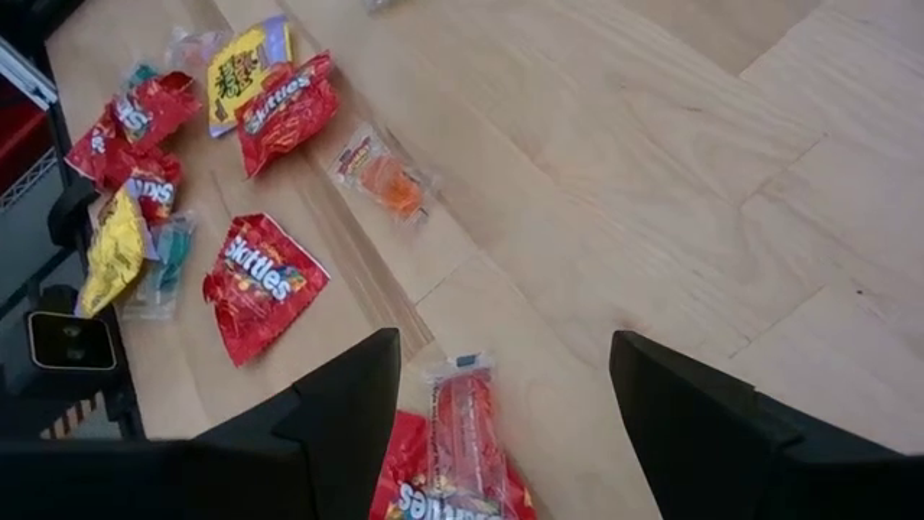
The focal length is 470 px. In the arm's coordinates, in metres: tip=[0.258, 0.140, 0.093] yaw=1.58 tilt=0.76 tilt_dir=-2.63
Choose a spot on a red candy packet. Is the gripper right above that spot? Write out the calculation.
Red candy packet: at (264, 282)
Going straight down, the gripper lands at: (588, 370)
Offset right in the image ≈ -0.176 m
Offset up in the image ≈ 0.052 m
Image right, in the arm's axes = (cos(yaw), sin(yaw)) = (cos(1.58), sin(1.58)) = (-0.009, 1.000)
Image up, in the arm's axes = (-sin(yaw), cos(yaw)) = (-1.000, -0.009)
Move = offset right × image right + offset up × image up = -0.176 × (-0.009, 1.000) + 0.052 × (-1.000, -0.009) = (-0.050, -0.176) m
Goal = tip + move = (0.258, 0.140) + (-0.050, -0.176) = (0.208, -0.036) m
Distance to move = √((-0.050)² + (-0.176)²) = 0.183 m
Lined up (within 0.02 m)? 0.183 ≥ 0.02, so no
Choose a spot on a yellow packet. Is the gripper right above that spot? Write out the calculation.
Yellow packet: at (257, 49)
Going straight down, the gripper lands at: (588, 370)
Offset right in the image ≈ -0.218 m
Offset up in the image ≈ 0.231 m
Image right, in the arm's axes = (cos(yaw), sin(yaw)) = (cos(1.58), sin(1.58)) = (-0.009, 1.000)
Image up, in the arm's axes = (-sin(yaw), cos(yaw)) = (-1.000, -0.009)
Move = offset right × image right + offset up × image up = -0.218 × (-0.009, 1.000) + 0.231 × (-1.000, -0.009) = (-0.229, -0.220) m
Goal = tip + move = (0.258, 0.140) + (-0.229, -0.220) = (0.029, -0.080) m
Distance to move = √((-0.229)² + (-0.220)²) = 0.318 m
Lined up (within 0.02 m)? 0.318 ≥ 0.02, so no
